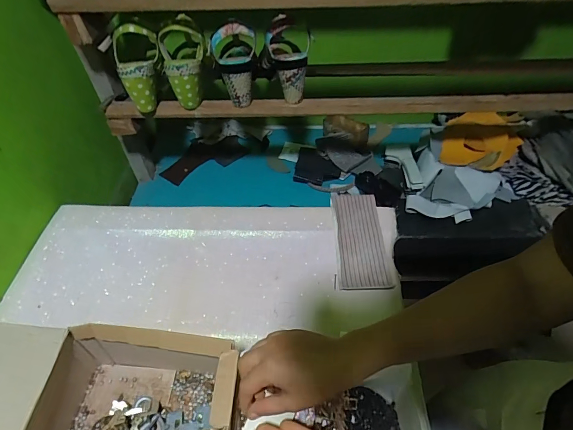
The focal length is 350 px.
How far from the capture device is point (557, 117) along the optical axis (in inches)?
31.25

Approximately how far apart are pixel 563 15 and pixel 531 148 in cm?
33.7

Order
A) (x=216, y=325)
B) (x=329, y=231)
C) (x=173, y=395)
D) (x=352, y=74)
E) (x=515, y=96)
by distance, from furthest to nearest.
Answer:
1. (x=352, y=74)
2. (x=515, y=96)
3. (x=329, y=231)
4. (x=216, y=325)
5. (x=173, y=395)

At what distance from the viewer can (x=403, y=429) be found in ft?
1.26

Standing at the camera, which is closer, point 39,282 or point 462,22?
point 39,282

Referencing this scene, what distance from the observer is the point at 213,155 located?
937 mm

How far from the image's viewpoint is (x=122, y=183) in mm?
841

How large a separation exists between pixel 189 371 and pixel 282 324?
140 millimetres

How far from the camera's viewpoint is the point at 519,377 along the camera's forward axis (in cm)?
40.2

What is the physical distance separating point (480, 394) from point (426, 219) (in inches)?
15.20

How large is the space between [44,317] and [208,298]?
0.24m

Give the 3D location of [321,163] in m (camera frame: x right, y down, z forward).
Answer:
(0.089, -0.131, 0.888)

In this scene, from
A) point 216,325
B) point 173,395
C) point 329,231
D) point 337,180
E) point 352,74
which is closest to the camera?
point 173,395

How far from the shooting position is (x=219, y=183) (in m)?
0.91

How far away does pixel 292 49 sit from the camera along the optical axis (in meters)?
0.76

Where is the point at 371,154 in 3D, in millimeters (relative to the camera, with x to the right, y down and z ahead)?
(220, -157, 894)

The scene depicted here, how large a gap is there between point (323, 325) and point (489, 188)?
0.52m

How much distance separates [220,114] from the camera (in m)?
0.66

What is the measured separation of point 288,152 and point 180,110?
1.174 feet

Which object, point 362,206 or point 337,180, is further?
point 337,180

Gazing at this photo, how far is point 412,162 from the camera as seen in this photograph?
33.78 inches

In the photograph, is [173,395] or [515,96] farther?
[515,96]

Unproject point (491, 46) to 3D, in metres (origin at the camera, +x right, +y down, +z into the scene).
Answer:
(0.493, -0.406, 0.835)
